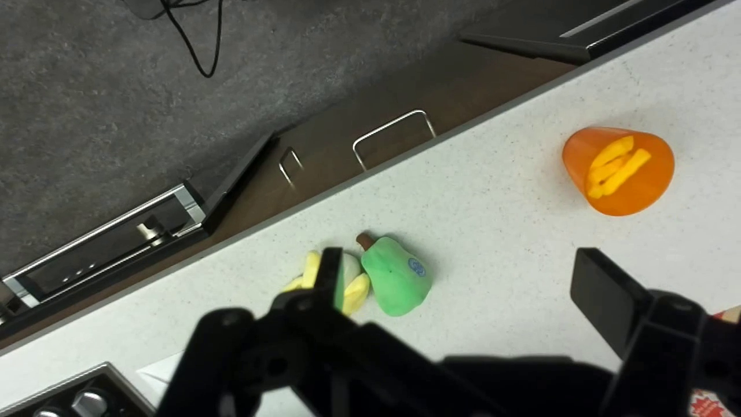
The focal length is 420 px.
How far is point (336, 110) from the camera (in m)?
1.134
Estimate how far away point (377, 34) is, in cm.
122.2
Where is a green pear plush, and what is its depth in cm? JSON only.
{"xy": [397, 271], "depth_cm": 44.7}
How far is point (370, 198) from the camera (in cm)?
46.7
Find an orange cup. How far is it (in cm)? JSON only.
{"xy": [641, 190], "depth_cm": 38.8}
